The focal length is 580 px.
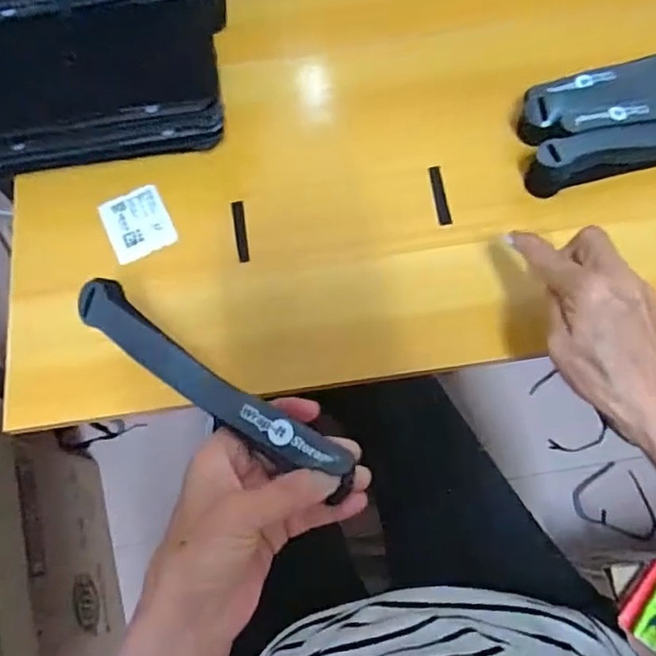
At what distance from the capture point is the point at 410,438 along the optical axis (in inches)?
20.98

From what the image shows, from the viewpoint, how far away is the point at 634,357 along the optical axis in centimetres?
32.4

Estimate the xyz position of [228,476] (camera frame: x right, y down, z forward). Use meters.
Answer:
(-0.050, 0.075, 0.292)

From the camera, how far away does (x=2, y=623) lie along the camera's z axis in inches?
20.23

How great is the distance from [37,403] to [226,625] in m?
0.262

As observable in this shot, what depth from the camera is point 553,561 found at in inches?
18.85

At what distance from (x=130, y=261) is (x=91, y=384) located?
10.9 cm

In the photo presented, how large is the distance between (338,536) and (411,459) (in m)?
0.097

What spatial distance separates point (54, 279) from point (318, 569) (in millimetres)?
339

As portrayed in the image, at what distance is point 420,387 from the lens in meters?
0.529

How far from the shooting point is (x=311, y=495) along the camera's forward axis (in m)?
0.282

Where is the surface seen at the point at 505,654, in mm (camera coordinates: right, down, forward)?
(106, 196, 347)

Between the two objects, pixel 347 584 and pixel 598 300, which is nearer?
pixel 598 300

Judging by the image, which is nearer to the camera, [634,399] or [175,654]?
[175,654]

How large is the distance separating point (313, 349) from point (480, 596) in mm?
210

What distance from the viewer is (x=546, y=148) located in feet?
1.427

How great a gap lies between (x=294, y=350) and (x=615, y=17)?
46.9 centimetres

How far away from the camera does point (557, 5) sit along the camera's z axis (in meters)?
0.622

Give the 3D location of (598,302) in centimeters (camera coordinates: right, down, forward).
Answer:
(15.3, -1.5, 32.7)

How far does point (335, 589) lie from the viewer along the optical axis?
0.517m

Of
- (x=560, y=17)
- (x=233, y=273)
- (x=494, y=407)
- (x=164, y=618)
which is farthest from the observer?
(x=494, y=407)

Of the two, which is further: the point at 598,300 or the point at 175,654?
the point at 598,300

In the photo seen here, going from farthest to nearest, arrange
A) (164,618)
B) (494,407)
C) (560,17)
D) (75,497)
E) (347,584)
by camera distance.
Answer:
(494,407) > (75,497) > (560,17) > (347,584) > (164,618)
